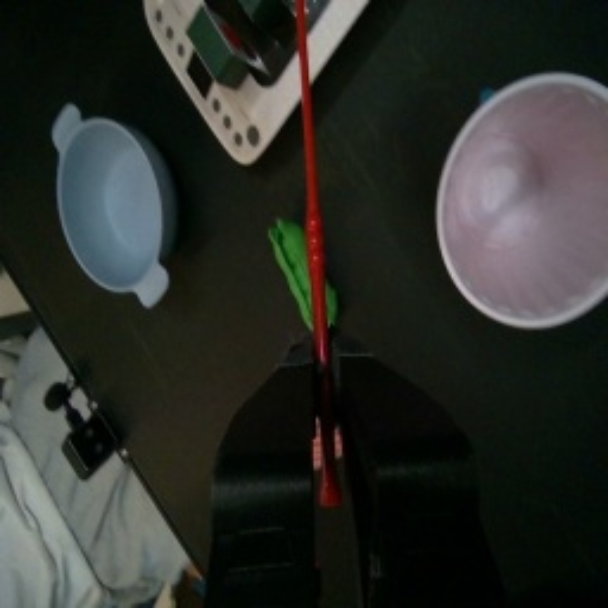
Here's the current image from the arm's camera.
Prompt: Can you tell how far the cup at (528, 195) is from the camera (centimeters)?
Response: Depth: 28.5 cm.

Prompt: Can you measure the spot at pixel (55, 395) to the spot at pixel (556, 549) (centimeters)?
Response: I get 56.3 cm.

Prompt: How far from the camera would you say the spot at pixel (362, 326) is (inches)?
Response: The depth is 13.8 in.

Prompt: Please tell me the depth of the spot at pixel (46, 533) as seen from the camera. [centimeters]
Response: I'd say 62.7 cm.

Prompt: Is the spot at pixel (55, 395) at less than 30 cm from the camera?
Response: No

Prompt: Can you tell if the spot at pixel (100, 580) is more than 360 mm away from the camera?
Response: Yes

